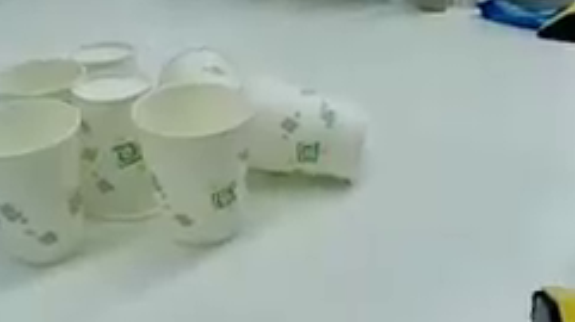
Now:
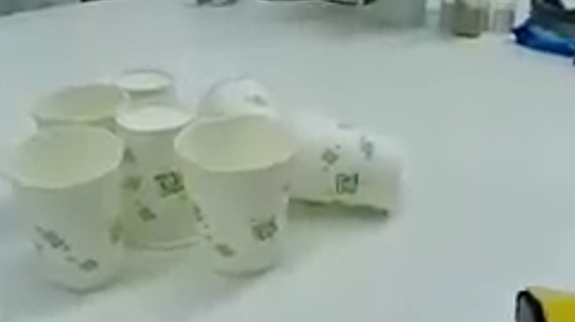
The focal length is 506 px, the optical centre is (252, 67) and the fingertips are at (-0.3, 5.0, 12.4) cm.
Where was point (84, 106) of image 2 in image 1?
[42, 80]
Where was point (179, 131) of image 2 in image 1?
[135, 99]
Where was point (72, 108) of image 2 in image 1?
[29, 82]
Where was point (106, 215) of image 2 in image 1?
[64, 187]
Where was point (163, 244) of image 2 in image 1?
[122, 216]
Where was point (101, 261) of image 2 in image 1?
[60, 233]
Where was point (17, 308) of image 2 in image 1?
out of view
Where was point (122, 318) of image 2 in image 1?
[84, 290]
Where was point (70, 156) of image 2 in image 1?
[26, 127]
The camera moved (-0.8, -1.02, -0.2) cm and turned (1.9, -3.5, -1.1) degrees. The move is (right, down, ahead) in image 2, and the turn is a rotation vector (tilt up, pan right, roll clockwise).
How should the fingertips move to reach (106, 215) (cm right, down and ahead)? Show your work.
In image 1: (64, 187)
Lens distortion: too large to triangulate
Depth by eye ~ 26.6 cm
Right of the camera ~ -8.2 cm
Down from the camera ~ 8.3 cm
From the fingertips = (right, down, depth) - fingertips = (-8.2, 8.3, 26.6) - (-0.3, 5.0, 12.4) = (-7.9, 3.3, 14.2) cm
Would the fingertips close on that exact spot? no
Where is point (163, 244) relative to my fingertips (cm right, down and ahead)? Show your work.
In image 1: (122, 216)
Lens distortion: too large to triangulate
Depth by eye ~ 32.2 cm
Right of the camera ~ -6.0 cm
Down from the camera ~ 11.9 cm
From the fingertips = (right, down, depth) - fingertips = (-6.0, 11.9, 32.2) - (-0.3, 5.0, 12.4) = (-5.7, 6.9, 19.8) cm
Would the fingertips close on that exact spot? no
